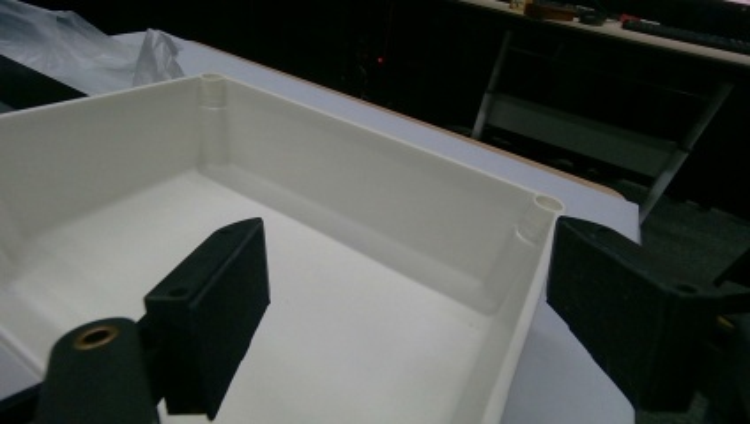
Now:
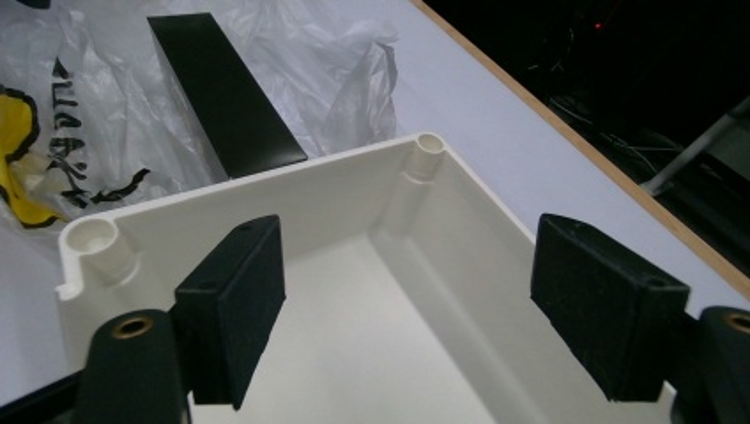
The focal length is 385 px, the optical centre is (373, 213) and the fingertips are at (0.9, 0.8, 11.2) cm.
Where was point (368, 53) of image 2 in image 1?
[148, 37]
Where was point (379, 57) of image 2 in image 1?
[157, 35]
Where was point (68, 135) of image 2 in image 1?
out of view
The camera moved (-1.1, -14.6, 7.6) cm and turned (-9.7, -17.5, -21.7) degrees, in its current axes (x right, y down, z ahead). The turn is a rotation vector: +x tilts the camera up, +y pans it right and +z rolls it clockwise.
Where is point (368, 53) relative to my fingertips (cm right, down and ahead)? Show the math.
Same point in image 1: (148, 37)
Lens distortion: small
Corrected for the turn = (148, 37) rotated by (9.7, 17.5, 21.7) degrees = (358, -78)
Parallax in y = -78 - 53 = -131 px
Pixels from centre = -78 - 213 = -291 px
Depth = (focal length × move down - pixels from centre × move ahead) / parallax = (385 × (-14.6) - (-291) × 7.6) / (-131) = (-5621 - (-2211.6)) / (-131) = -3409.4 / (-131) = 26.0 cm
Right of the camera = (x - centre x) × depth / focal length = (368 - 373) × 26.0 / 385 = -0.3 cm
Down from the camera = (y - centre y) × depth / focal length = (53 - 213) × 26.0 / 385 = -10.8 cm
From the fingertips = (right, down, depth) - fingertips = (-0.3, -10.8, 26.0) - (0.9, 0.8, 11.2) = (-1.2, -11.6, 14.8) cm
Between the fingers? no
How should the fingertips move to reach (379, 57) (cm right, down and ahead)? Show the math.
Same point in image 1: (157, 35)
Lens distortion: small
Corrected for the turn = (157, 35) rotated by (9.7, 17.5, 21.7) degrees = (366, -78)
Parallax in y = -78 - 57 = -135 px
Pixels from centre = -78 - 213 = -291 px
Depth = (focal length × move down - pixels from centre × move ahead) / parallax = (385 × (-14.6) - (-291) × 7.6) / (-135) = (-5621 - (-2211.6)) / (-135) = -3409.4 / (-135) = 25.3 cm
Right of the camera = (x - centre x) × depth / focal length = (379 - 373) × 25.3 / 385 = 0.4 cm
Down from the camera = (y - centre y) × depth / focal length = (57 - 213) × 25.3 / 385 = -10.3 cm
From the fingertips = (right, down, depth) - fingertips = (0.4, -10.3, 25.3) - (0.9, 0.8, 11.2) = (-0.5, -11.1, 14.1) cm
Between the fingers? no
